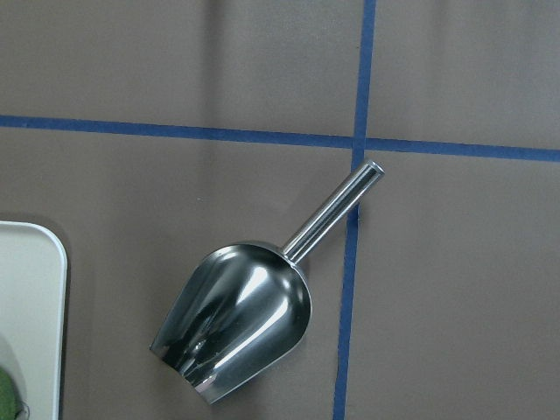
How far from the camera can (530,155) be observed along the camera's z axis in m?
0.340

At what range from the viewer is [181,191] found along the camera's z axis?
0.348 metres

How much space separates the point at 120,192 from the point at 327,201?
0.181m

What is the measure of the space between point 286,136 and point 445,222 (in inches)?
6.06

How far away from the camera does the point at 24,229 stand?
0.350 meters

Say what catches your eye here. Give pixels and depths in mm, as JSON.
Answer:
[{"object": "steel scoop", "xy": [235, 324], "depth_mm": 322}]

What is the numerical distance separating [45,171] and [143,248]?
10.8cm

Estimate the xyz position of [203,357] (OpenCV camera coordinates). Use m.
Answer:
(-0.063, 0.121, 0.329)

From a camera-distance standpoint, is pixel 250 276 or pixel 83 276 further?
pixel 83 276

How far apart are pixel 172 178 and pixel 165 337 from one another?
0.431 feet

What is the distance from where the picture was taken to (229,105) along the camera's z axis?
34.6 cm

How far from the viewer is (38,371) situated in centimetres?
35.2

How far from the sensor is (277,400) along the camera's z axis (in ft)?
1.150

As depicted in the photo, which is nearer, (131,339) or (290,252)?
(290,252)

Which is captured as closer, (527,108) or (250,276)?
(250,276)

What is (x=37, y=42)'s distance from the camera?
1.144ft

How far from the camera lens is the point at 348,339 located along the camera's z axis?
13.69 inches

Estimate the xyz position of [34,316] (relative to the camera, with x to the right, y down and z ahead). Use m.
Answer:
(-0.214, 0.094, 0.351)
